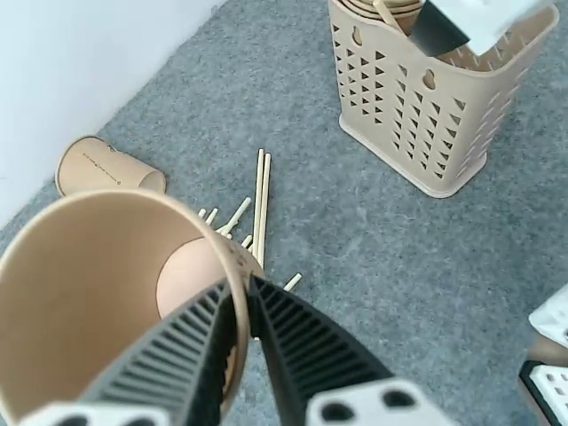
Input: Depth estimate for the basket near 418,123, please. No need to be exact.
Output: Maybe 0.31 meters.
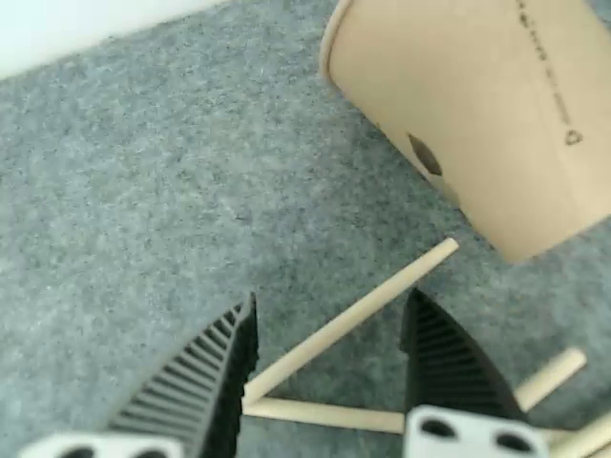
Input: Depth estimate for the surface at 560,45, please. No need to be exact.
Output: Maybe 0.10 meters.
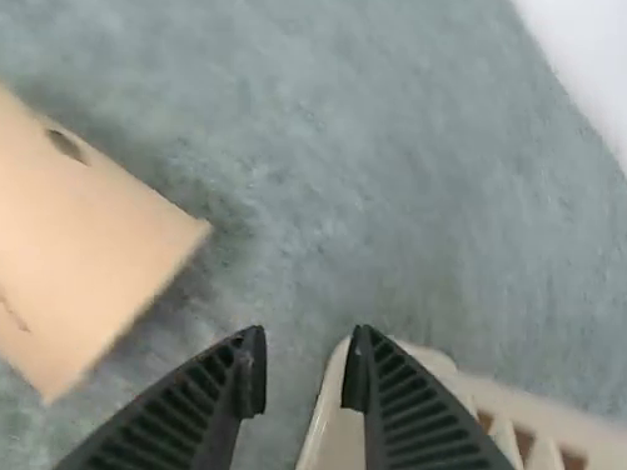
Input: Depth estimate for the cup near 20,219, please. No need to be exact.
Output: Maybe 0.15 meters.
